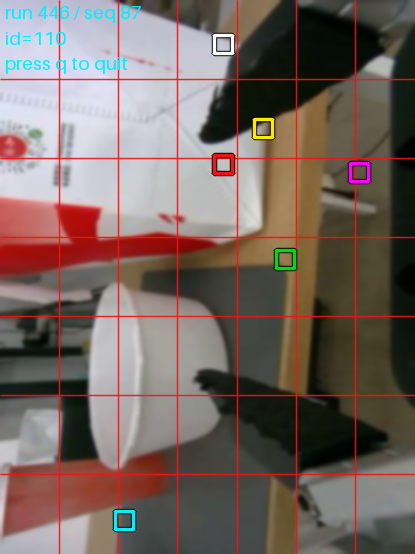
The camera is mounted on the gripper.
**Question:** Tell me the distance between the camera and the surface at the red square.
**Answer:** 293 mm

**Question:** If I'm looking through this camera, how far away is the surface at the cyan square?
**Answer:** 585 mm

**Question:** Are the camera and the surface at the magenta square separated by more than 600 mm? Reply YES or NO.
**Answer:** YES

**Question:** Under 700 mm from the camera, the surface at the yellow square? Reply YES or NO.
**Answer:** YES

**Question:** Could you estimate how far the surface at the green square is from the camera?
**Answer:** 293 mm

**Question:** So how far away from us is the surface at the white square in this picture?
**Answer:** 289 mm

